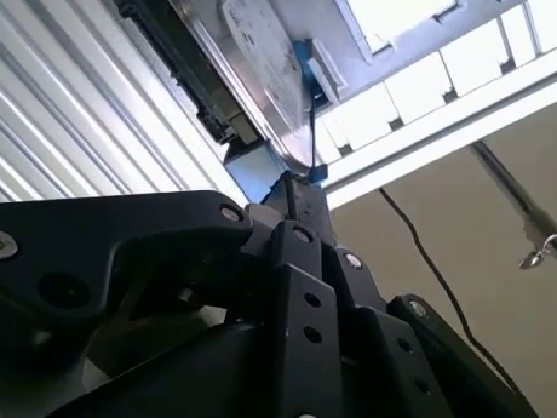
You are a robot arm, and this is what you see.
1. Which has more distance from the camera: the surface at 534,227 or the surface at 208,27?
The surface at 534,227
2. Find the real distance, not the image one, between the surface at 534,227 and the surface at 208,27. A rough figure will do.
47 centimetres
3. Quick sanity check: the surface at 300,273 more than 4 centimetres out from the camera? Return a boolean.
True
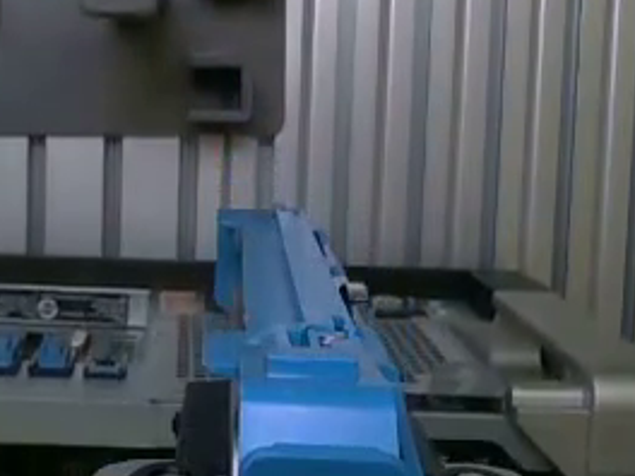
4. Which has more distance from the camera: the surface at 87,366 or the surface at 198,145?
The surface at 198,145
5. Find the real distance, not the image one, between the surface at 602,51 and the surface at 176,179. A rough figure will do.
24 centimetres
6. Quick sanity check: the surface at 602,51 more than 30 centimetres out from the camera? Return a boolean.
True
